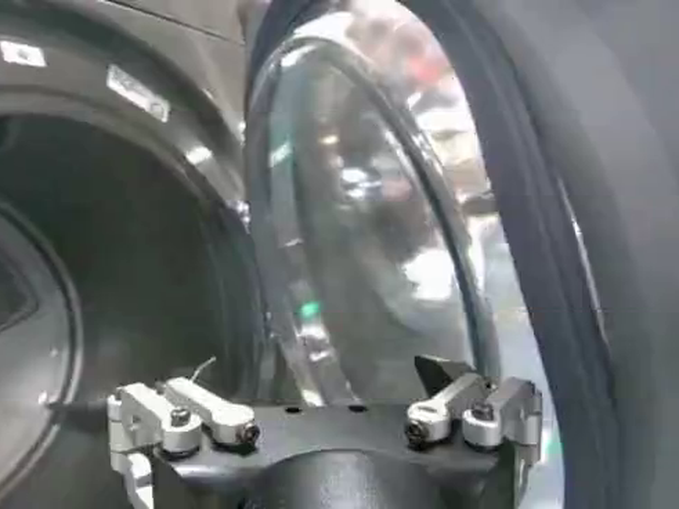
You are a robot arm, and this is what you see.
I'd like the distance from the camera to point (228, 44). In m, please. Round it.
0.61

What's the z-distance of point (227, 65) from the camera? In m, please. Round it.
0.60

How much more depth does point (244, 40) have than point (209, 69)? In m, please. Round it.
0.09

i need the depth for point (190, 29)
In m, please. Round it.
0.53

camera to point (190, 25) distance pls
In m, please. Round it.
0.53

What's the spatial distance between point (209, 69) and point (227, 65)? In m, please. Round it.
0.05

